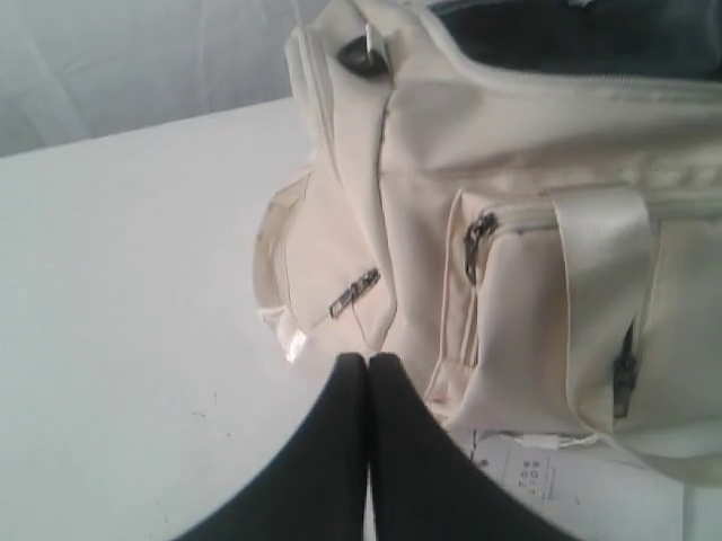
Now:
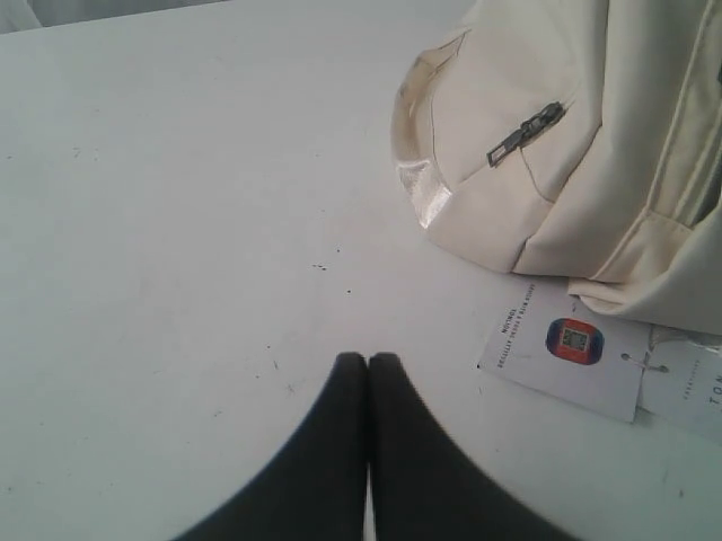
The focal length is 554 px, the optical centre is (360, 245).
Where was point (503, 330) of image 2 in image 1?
hidden
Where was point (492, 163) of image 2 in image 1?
[333, 316]
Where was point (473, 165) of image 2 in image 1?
[320, 314]
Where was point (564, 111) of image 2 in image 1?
[379, 275]
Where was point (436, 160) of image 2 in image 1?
[291, 307]
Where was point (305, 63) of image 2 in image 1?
[170, 197]
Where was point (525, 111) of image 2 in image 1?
[353, 271]
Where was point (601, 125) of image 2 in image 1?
[397, 304]
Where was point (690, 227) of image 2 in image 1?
[472, 367]
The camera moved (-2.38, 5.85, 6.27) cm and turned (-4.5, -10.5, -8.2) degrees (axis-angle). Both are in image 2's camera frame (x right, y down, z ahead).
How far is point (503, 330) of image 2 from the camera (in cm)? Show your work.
In image 1: hidden, so can't triangulate
Depth by eye ~ 27.8 cm
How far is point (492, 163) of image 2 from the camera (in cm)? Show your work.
In image 1: (333, 316)
Lens distortion: small
Without the rotation = (333, 316) rotated by (4.5, 10.5, 8.2) degrees = (428, 275)
Parallax in y = 275 - 163 = 112 px
Pixels from centre = 275 - 245 = 30 px
Depth = (focal length * move down - pixels from centre * move ahead) / parallax = (554 * 5.85 - 30 * 6.27) / 112 = (3240.9 - 188.1) / 112 = 3052.8 / 112 = 27.3 cm
